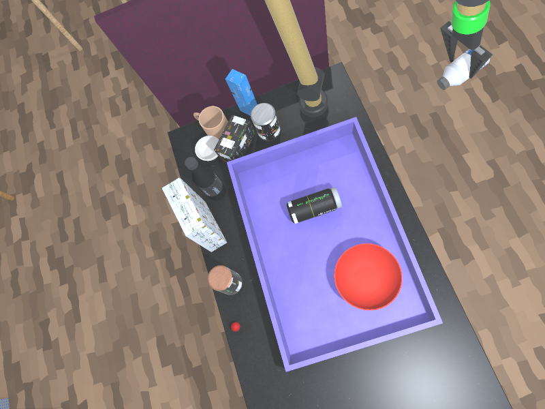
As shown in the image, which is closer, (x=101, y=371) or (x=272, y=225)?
(x=272, y=225)

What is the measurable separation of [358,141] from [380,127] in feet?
2.79

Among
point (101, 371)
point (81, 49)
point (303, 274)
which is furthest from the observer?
point (81, 49)

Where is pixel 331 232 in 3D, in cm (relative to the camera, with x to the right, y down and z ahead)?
(16.8, 7.9, 119.7)

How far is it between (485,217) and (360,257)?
0.96 metres

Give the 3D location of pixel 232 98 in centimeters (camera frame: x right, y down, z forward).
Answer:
(-15.5, -41.1, 162.6)

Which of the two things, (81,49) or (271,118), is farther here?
(81,49)

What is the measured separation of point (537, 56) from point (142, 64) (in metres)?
1.82

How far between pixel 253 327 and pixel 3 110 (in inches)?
86.52

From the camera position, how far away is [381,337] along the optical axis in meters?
1.02

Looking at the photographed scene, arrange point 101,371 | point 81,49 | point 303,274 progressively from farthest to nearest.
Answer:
1. point 81,49
2. point 101,371
3. point 303,274

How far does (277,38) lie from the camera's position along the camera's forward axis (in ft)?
4.62

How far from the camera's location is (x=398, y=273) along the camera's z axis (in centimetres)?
108.3

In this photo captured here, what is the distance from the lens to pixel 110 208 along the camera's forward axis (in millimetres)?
2142

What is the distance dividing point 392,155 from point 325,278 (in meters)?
1.01

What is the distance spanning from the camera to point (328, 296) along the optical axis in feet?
3.76

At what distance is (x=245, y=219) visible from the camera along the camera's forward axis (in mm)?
1176

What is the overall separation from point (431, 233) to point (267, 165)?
92.4 centimetres

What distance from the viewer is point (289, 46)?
1.04 metres

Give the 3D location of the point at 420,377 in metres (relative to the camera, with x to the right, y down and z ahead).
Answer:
(0.371, 0.434, 1.050)

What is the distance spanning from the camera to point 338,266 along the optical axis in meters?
1.12

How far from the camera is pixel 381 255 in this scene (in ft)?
3.68
